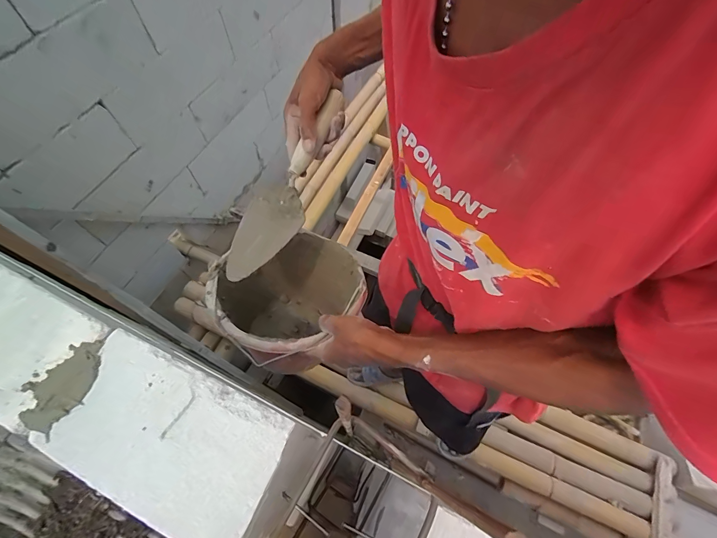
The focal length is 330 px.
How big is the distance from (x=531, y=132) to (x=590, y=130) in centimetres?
2.4

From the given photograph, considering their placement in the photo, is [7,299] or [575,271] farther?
[7,299]

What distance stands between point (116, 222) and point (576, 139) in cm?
141.1

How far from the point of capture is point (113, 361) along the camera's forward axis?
0.28 metres

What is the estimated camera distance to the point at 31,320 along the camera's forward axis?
0.30 metres

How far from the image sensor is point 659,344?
0.611ft

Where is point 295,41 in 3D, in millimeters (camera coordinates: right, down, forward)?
(-324, -1176, 1717)

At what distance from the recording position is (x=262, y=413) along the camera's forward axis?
267mm

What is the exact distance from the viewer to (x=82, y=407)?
0.26 m

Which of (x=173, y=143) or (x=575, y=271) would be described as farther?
(x=173, y=143)

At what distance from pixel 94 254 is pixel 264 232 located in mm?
994

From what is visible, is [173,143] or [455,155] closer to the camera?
[455,155]

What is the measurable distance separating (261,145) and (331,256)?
1374 millimetres

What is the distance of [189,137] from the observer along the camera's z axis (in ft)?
4.48

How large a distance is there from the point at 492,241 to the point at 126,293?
1.50 metres

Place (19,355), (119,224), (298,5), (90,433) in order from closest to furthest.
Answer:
(90,433)
(19,355)
(119,224)
(298,5)

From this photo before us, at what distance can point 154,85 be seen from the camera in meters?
1.16

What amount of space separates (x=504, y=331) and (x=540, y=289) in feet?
0.37

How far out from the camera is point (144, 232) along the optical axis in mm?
1299

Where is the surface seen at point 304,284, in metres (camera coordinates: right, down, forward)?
(-0.103, 0.029, 0.641)

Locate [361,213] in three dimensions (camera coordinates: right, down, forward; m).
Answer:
(0.017, -0.274, 1.652)

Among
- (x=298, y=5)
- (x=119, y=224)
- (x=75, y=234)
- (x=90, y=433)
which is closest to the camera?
(x=90, y=433)

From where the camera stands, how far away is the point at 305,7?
5.587 ft
